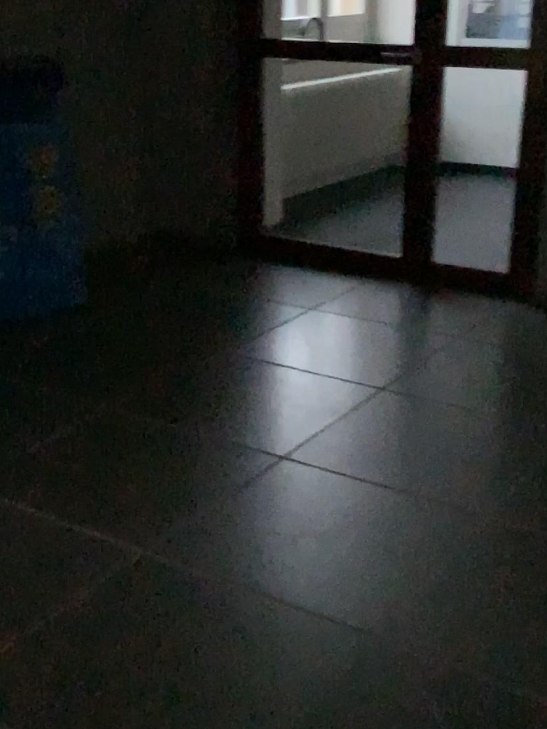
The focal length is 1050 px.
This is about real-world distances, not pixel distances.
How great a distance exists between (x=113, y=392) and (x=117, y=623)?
142 cm

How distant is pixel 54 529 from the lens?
287cm

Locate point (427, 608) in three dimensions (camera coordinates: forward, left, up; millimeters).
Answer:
(2515, -369, -585)

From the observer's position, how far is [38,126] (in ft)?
13.9

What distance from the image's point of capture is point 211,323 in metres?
4.50

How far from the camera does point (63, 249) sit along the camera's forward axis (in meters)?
4.49

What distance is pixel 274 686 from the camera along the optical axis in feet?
7.39

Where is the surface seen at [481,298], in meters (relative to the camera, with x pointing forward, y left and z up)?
(4.77, -0.95, 0.30)

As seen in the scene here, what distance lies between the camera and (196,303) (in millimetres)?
4746

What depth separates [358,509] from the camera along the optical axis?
9.72 feet

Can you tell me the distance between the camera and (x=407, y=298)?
4.79 m

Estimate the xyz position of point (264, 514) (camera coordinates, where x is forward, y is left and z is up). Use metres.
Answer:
(2.95, 0.02, -0.42)

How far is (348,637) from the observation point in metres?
2.41
